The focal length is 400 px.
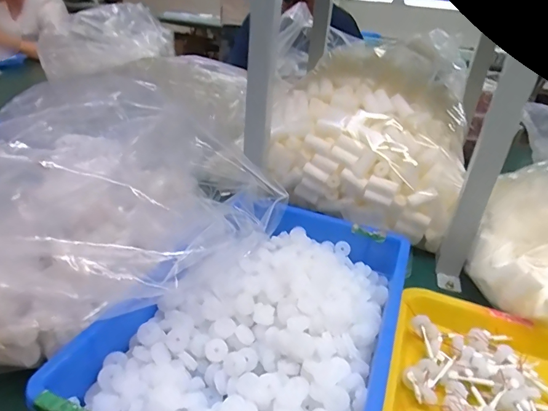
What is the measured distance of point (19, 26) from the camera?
154.5 cm

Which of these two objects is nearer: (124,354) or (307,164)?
(124,354)

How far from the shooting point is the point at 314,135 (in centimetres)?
59.0

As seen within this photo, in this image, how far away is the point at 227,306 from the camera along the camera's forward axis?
1.300 feet

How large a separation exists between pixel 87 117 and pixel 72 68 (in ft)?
2.207

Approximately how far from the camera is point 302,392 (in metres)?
0.333

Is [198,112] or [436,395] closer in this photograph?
[436,395]

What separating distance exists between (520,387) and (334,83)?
0.473 metres

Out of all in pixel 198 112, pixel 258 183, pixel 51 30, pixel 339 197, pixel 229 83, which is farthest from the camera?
pixel 51 30

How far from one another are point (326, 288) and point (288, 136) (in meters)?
0.282

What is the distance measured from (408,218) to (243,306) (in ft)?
0.931

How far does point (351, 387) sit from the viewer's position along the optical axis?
327 millimetres

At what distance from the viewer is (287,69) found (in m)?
0.935

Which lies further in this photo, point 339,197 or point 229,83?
point 229,83

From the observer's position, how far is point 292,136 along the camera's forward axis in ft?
2.009

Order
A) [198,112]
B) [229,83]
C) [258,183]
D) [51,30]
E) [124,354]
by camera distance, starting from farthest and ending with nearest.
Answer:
[51,30]
[229,83]
[198,112]
[258,183]
[124,354]

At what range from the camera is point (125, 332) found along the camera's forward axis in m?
0.366

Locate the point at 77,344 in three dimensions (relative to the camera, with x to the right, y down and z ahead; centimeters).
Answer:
(-16.1, 11.4, 32.6)

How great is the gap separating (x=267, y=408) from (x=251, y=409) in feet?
0.046

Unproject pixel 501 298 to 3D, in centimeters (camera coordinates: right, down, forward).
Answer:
(25.6, 10.5, 44.8)

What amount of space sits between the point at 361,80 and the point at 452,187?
0.680 feet

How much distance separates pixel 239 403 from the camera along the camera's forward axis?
0.325 m

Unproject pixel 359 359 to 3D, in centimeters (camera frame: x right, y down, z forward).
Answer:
(7.7, 13.9, 35.9)
